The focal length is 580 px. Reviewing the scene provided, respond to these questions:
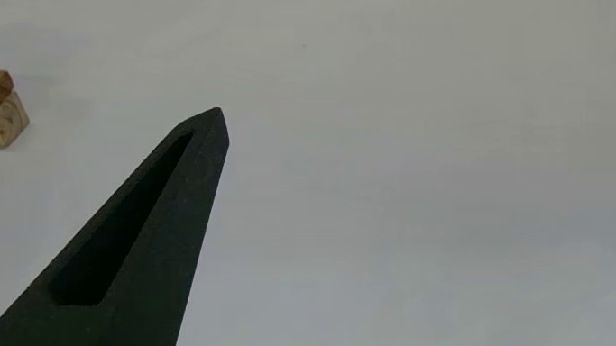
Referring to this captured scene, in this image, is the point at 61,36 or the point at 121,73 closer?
the point at 121,73

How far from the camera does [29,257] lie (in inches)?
13.51

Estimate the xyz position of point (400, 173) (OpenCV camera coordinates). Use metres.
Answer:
(0.061, 0.000, 0.372)

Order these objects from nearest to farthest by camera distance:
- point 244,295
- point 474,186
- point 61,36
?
point 244,295 → point 474,186 → point 61,36

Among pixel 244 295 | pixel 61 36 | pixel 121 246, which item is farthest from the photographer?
pixel 61 36

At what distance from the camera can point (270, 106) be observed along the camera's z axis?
438mm

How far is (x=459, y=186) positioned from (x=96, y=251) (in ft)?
0.97

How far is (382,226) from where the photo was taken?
1.114ft

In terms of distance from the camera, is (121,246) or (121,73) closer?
(121,246)

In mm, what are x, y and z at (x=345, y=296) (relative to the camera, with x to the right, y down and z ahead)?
(21, 64, 305)

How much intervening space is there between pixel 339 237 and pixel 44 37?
349 millimetres

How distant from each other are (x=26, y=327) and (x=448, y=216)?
0.942 ft

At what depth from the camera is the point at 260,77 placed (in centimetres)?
46.6

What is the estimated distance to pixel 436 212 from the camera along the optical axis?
34.5cm

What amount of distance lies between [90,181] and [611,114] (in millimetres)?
363

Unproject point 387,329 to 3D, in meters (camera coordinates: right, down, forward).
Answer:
(0.040, 0.077, 0.288)

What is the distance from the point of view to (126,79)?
47.7cm

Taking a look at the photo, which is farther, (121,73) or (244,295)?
(121,73)

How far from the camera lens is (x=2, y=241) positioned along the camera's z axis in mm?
354

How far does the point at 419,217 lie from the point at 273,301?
3.88 inches

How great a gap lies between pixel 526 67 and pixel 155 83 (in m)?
0.30

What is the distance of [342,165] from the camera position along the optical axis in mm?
382

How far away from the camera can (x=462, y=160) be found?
0.38m
